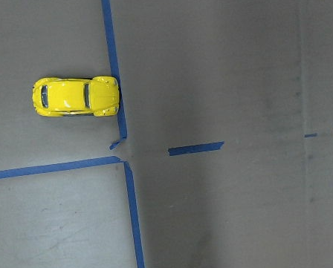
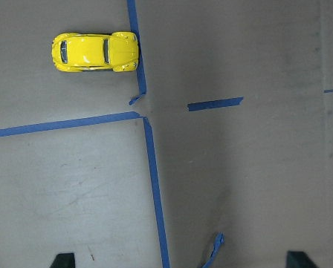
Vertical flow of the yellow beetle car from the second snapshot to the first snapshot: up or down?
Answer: down
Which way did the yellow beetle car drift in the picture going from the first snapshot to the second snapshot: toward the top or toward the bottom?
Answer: toward the top
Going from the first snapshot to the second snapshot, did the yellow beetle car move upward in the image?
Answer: yes
